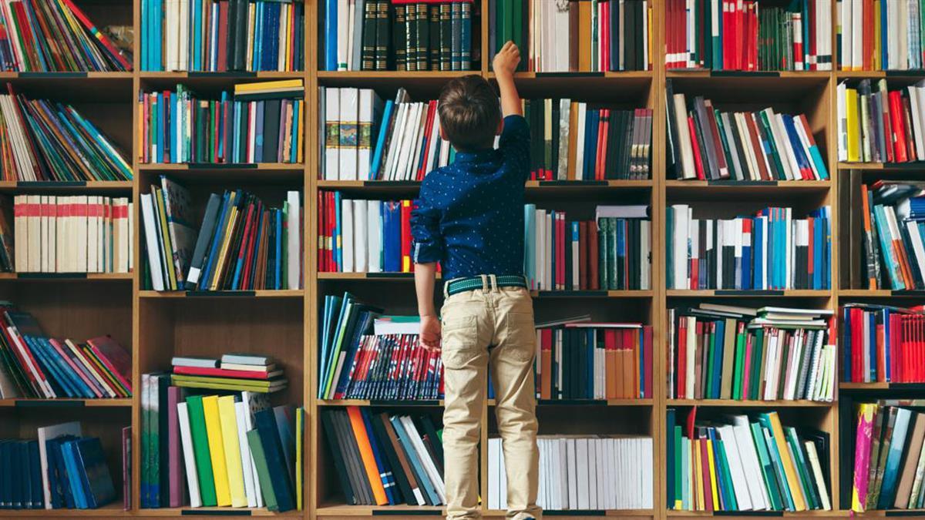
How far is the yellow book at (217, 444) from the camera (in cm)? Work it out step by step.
Endpoints: (209, 396), (223, 506)
True size ≈ 39.1 cm
Apparent size = sqrt((223 - 209)^2 + (506 - 396)^2) = 111 px
Focal length ≈ 810 px
Distance = focal length * true size / apparent size = 810 * 39.1 / 111 = 285.3 cm
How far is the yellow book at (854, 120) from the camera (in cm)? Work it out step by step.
Endpoints: (852, 88), (854, 161)
True size ≈ 25.6 cm
Apparent size = sqrt((854 - 852)^2 + (161 - 88)^2) = 73 px
Distance = focal length * true size / apparent size = 810 * 25.6 / 73 = 284.1 cm
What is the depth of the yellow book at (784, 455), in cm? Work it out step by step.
Endpoints: (768, 413), (805, 509)
True size ≈ 35.7 cm
Apparent size = sqrt((805 - 768)^2 + (509 - 413)^2) = 103 px
Distance = focal length * true size / apparent size = 810 * 35.7 / 103 = 280.7 cm
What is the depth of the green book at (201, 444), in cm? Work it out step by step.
Endpoints: (193, 395), (210, 506)
True size ≈ 39.5 cm
Apparent size = sqrt((210 - 193)^2 + (506 - 395)^2) = 112 px
Distance = focal length * true size / apparent size = 810 * 39.5 / 112 = 285.7 cm
